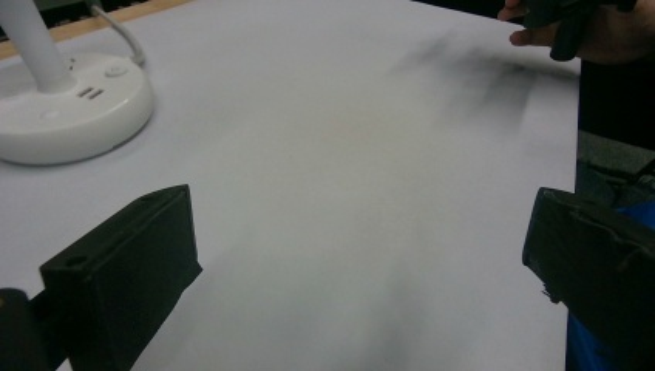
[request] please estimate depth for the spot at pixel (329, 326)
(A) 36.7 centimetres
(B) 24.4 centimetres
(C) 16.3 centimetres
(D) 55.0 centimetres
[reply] (C) 16.3 centimetres
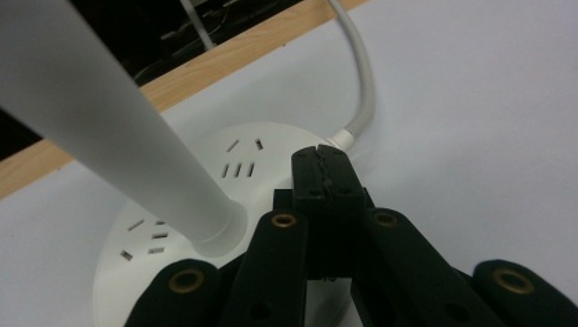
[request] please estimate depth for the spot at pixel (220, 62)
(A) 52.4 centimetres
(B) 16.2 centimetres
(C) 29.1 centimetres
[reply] (C) 29.1 centimetres
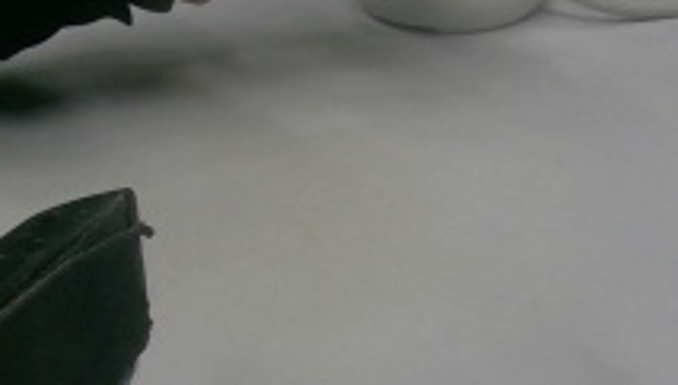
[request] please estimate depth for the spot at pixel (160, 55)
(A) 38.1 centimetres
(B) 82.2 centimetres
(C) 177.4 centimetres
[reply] (A) 38.1 centimetres
